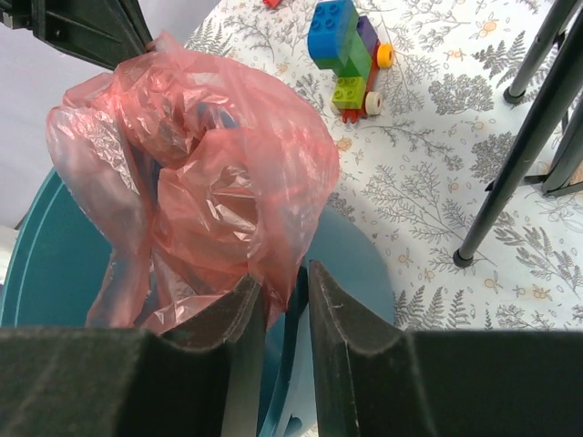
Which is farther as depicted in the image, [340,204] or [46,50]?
[46,50]

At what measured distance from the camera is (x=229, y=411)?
66 mm

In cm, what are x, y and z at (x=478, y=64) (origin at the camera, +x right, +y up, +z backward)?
(21.3, 18.0, -40.3)

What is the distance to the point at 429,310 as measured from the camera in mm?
373

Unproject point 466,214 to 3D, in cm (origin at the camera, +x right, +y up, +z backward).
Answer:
(18.5, 0.9, -37.6)

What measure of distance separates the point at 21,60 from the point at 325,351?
0.746 metres

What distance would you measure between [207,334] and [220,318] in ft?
0.039

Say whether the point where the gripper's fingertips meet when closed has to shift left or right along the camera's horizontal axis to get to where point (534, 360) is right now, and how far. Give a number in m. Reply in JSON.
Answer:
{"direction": "right", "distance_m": 0.024}

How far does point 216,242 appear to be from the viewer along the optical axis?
15.6 centimetres

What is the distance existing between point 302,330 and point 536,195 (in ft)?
1.050

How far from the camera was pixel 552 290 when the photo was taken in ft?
1.077

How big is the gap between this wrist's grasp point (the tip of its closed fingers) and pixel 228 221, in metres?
0.032

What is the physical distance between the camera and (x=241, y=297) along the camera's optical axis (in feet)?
0.338

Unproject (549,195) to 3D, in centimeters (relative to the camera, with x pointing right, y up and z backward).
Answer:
(25.1, 2.7, -34.4)

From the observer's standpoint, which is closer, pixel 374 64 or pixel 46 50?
pixel 374 64

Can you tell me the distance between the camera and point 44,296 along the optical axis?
271mm

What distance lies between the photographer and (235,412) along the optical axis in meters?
0.074

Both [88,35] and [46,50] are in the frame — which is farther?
[46,50]

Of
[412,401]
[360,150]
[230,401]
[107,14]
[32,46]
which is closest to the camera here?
[412,401]

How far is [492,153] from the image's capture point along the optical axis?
37.7 centimetres

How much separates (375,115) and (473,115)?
11.2 cm

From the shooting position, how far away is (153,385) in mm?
40

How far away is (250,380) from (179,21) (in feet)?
2.448

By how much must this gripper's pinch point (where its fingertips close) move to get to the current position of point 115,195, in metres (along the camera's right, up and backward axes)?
(-0.082, 0.032, -0.019)

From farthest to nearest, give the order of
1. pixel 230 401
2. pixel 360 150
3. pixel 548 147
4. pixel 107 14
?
pixel 360 150 > pixel 548 147 > pixel 107 14 > pixel 230 401

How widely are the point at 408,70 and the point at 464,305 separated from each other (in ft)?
0.939

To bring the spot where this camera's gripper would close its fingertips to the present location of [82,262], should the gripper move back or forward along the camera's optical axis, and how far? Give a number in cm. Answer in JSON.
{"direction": "forward", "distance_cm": 13.9}
